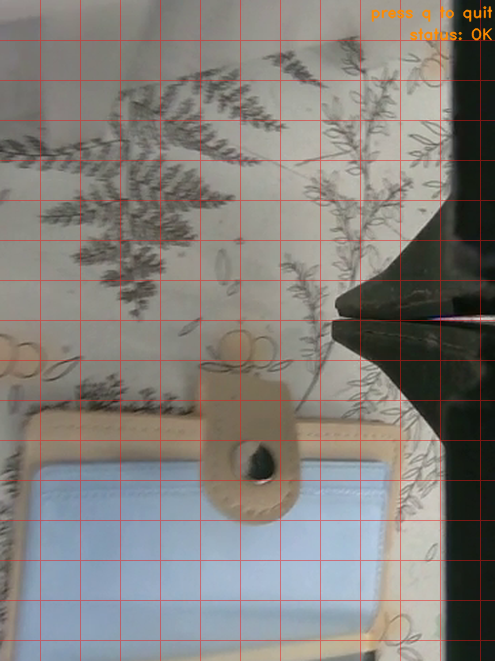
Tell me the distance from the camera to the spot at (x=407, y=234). 17.6 centimetres
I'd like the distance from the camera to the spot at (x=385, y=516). 17.5 centimetres
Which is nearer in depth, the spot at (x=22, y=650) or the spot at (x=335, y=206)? the spot at (x=22, y=650)
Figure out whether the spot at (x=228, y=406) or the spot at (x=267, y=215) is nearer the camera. the spot at (x=228, y=406)
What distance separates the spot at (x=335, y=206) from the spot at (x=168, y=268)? 5.2 centimetres
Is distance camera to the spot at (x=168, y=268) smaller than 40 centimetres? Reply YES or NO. YES
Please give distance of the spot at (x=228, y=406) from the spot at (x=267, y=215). 5.8 centimetres
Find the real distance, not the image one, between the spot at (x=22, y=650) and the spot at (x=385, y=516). 10.3 centimetres
